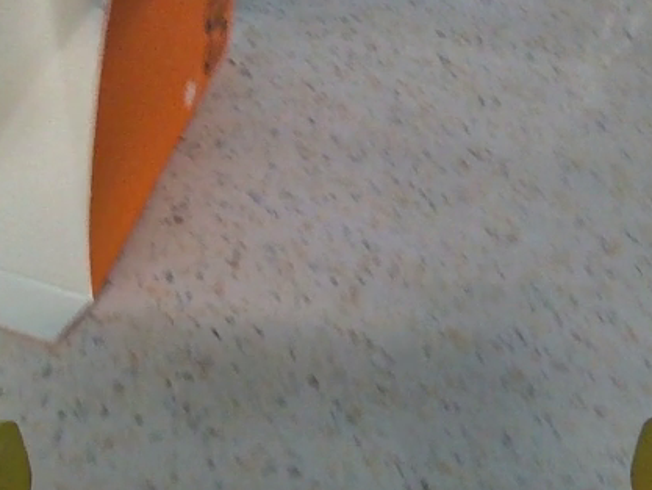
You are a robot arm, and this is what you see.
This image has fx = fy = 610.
Question: is the spot at pixel [332, 335] nearer to camera compared to the spot at pixel [163, 448]
Reply YES or NO.
Answer: NO

Question: Can you tell how far the spot at pixel [447, 342] is from the camera (m)?
Answer: 0.187

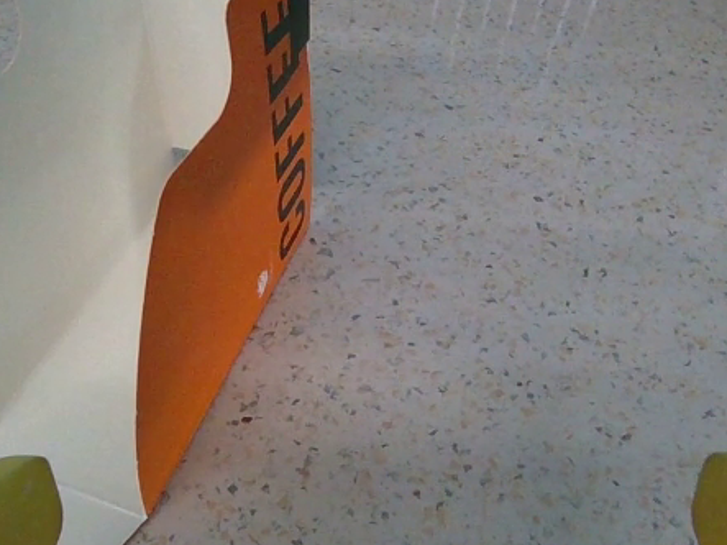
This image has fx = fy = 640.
Question: is the spot at pixel [43, 184] nearer to camera compared to the spot at pixel [498, 338]
Reply YES or NO.
Answer: YES

Question: Can you tell how far the spot at pixel [619, 9] is from the camera (m)?
Answer: 0.376

